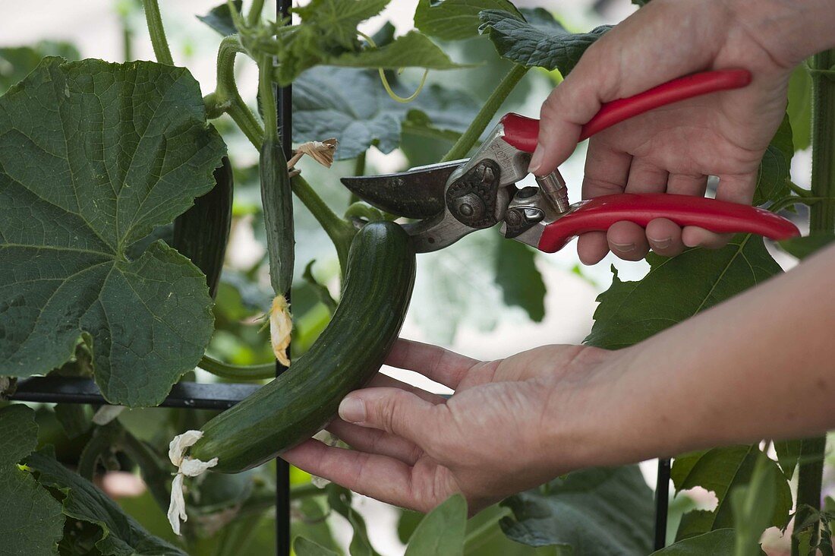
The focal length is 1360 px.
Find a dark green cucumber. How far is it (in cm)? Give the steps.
Position in the image: (325, 359)
Edges: (227, 472), (412, 249)
Size in the image = √((412 − 227)² + (472 − 249)²) = 290 px
Actual size ≈ 13.2 cm
Depth = focal length × actual size ÷ size in the image = 1360 × 13.2 ÷ 290 = 61.9 cm
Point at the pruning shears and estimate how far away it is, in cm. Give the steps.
Position in the image: (549, 203)
Edges: (358, 197), (792, 223)
Size in the image = √((792 − 358)² + (223 − 197)²) = 435 px
Actual size ≈ 20.7 cm
Depth = focal length × actual size ÷ size in the image = 1360 × 20.7 ÷ 435 = 64.7 cm
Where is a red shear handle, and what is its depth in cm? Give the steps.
Position in the image: (664, 208)
Edges: (543, 231), (789, 221)
Size in the image = √((789 − 543)² + (231 − 221)²) = 246 px
Actual size ≈ 11.4 cm
Depth = focal length × actual size ÷ size in the image = 1360 × 11.4 ÷ 246 = 63.0 cm
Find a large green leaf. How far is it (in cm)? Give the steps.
Position in the image: (677, 290)
Edges: (585, 339), (767, 251)
Size in the image = √((767 − 585)² + (339 − 251)²) = 202 px
Actual size ≈ 9.9 cm
Depth = focal length × actual size ÷ size in the image = 1360 × 9.9 ÷ 202 = 66.7 cm
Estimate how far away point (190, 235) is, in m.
0.676
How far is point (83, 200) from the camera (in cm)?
63.4
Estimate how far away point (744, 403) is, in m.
0.511
